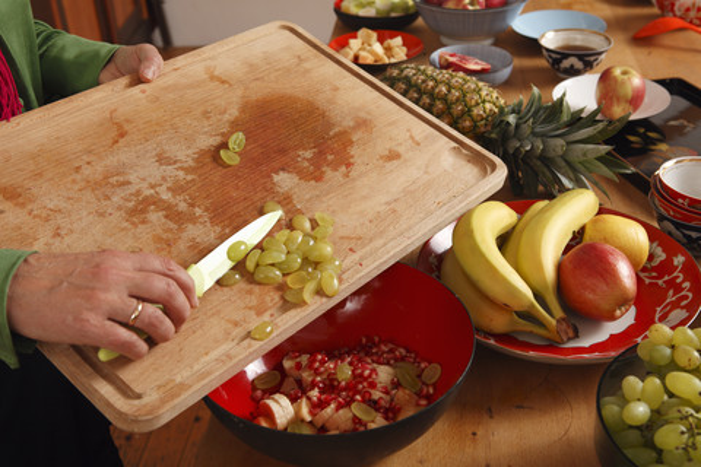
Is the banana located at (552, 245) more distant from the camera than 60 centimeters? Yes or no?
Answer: Yes.
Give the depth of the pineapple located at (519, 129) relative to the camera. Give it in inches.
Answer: About 46.2 inches.
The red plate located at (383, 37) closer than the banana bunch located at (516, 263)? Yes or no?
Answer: No.
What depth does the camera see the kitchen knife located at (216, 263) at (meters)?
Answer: Estimated at 0.903 meters.
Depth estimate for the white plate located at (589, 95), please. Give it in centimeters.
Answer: 136.5 centimeters.
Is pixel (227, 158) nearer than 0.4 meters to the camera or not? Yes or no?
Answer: No.
